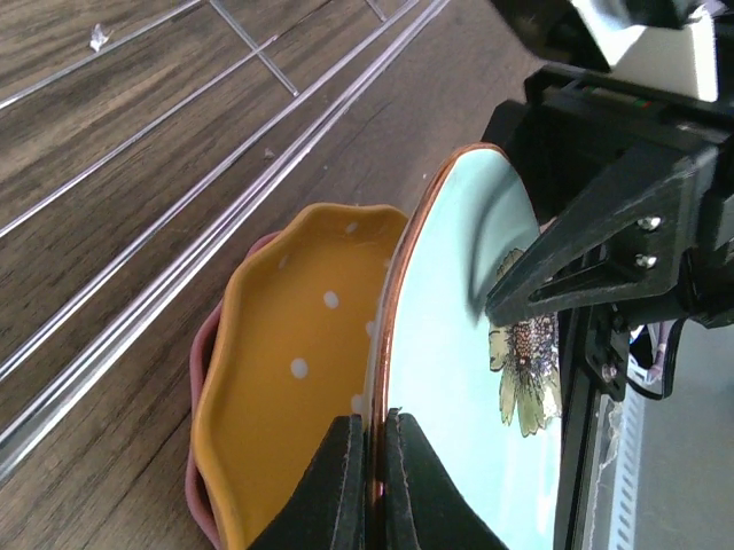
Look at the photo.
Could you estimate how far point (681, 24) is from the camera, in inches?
Around 5.2 inches.
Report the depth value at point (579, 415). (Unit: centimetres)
The camera is 35.1 centimetres from point (579, 415).
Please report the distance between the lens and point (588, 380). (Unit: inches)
It's 14.6 inches away.
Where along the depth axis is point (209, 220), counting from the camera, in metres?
0.201 metres.
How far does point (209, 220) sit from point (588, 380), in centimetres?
The distance is about 32.5 centimetres.
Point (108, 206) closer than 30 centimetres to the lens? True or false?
True.
